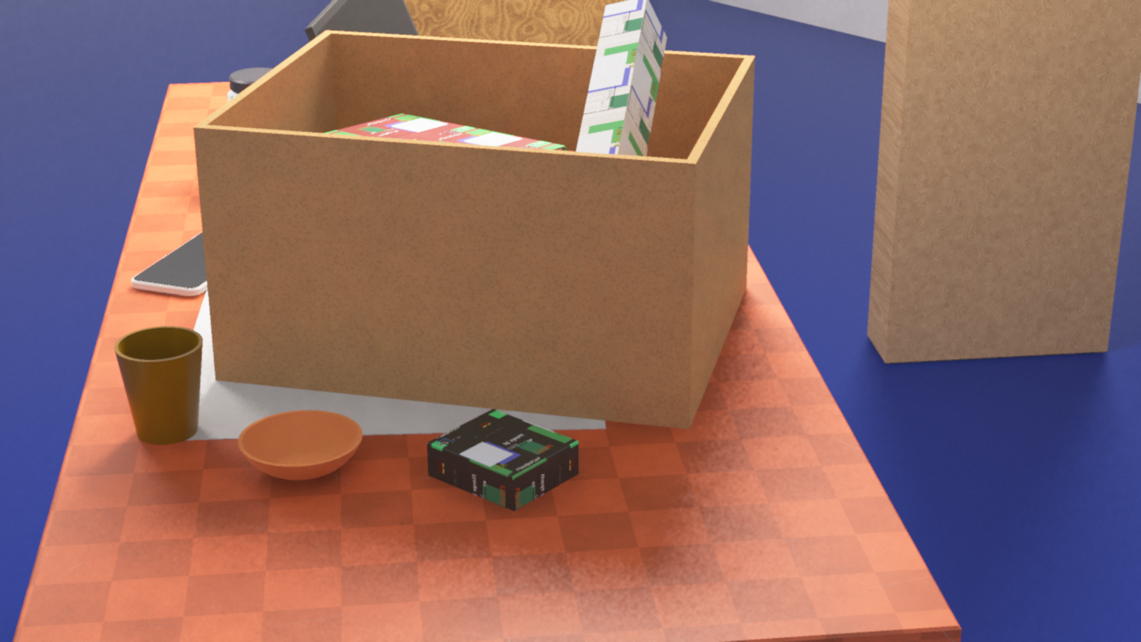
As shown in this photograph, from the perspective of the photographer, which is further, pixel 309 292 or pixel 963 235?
pixel 963 235

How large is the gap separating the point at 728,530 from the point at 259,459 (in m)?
0.360

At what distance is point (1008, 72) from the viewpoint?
125.30 inches

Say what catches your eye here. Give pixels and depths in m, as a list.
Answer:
- cup (162, 381): 1.438 m

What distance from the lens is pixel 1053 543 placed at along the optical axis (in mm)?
2801

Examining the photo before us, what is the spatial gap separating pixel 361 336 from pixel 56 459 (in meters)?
1.687

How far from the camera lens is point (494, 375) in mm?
1510

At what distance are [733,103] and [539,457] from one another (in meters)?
0.365

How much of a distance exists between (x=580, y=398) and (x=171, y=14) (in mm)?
4469

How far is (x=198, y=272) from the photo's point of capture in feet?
5.809

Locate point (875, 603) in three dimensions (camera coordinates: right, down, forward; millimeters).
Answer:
(202, 187, 1255)

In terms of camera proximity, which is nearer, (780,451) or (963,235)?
(780,451)

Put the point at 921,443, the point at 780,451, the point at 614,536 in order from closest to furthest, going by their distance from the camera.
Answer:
the point at 614,536, the point at 780,451, the point at 921,443

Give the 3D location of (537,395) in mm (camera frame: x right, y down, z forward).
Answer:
(-26, 59, 1508)

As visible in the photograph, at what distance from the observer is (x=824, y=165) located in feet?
14.371

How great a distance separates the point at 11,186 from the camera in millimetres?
4270

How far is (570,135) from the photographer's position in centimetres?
172.8

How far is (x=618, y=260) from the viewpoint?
4.740ft
